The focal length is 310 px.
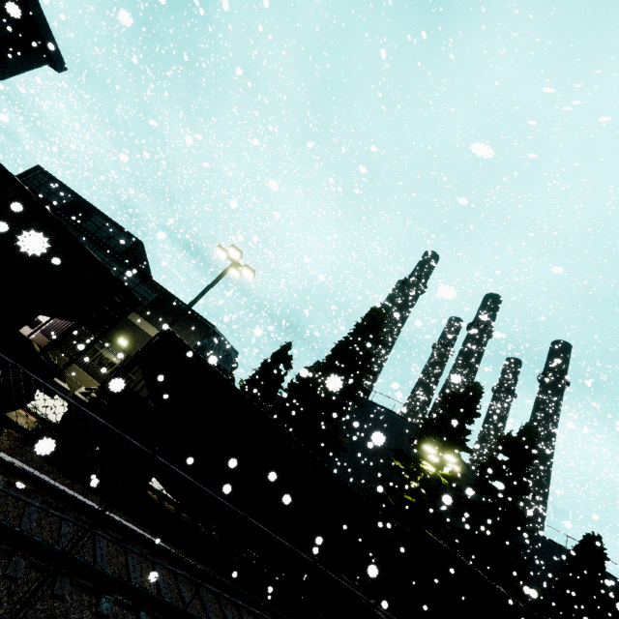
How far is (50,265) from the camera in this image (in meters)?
7.72

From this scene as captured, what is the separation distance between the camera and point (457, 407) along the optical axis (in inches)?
880

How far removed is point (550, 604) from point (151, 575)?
33379 millimetres

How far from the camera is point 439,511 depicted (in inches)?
966

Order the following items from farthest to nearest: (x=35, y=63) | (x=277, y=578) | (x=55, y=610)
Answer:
(x=35, y=63)
(x=277, y=578)
(x=55, y=610)

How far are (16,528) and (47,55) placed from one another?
30.3m

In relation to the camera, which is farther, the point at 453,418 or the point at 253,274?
the point at 453,418

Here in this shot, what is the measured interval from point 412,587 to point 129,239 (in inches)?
1065

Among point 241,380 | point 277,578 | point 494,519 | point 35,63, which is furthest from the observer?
point 494,519

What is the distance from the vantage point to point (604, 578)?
915 inches

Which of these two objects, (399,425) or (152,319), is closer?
(152,319)

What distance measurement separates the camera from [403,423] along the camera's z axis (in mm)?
27156

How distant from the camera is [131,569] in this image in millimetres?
6000

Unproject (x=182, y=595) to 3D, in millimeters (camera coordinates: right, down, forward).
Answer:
(-2665, 5988, 6484)

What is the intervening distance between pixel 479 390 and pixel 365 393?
8476 mm

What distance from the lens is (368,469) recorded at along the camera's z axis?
25234 mm

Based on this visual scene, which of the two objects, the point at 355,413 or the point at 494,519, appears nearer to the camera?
the point at 355,413

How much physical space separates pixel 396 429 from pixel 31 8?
38.9 metres

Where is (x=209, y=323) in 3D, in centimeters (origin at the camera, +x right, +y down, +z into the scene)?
(-618, 87, 1909)

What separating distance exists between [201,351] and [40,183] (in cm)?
1921

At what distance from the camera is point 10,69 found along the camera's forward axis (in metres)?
20.4

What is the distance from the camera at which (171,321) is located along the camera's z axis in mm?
14102

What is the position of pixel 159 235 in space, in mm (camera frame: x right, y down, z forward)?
(-3153, -1551, 6488)
